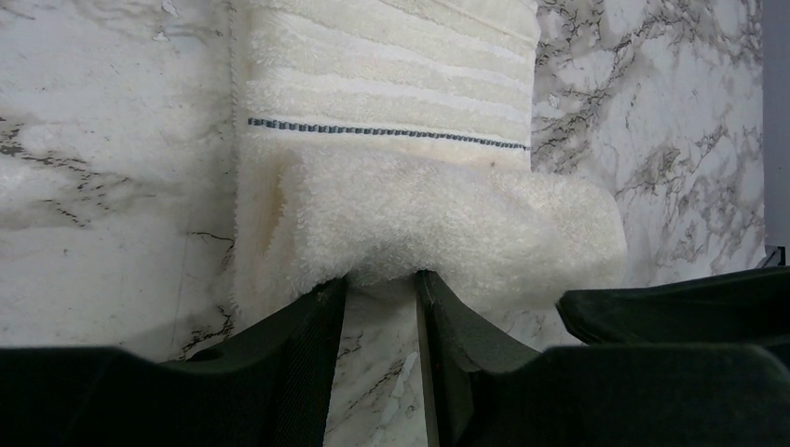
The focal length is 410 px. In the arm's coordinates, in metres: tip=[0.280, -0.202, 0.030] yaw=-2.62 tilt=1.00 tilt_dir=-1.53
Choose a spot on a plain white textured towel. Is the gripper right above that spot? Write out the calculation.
Plain white textured towel: pixel (376, 205)
Where the gripper would land: (378, 278)
Error right in the image ≈ -0.015 m
Error up in the image ≈ 0.027 m
Image right, in the arm's axes = (cos(yaw), sin(yaw)) = (cos(-2.62), sin(-2.62)) = (-0.867, -0.498)
Image up, in the arm's axes = (-sin(yaw), cos(yaw)) = (0.498, -0.867)
Move = error right × image right + error up × image up = -0.015 × (-0.867, -0.498) + 0.027 × (0.498, -0.867) = (0.026, -0.016) m
Goal = tip + move = (0.280, -0.202) + (0.026, -0.016) = (0.306, -0.218) m
Length of the move = √(0.026² + (-0.016)²) = 0.031 m
Lined up (within 0.02 m)? 0.031 ≥ 0.02, so no
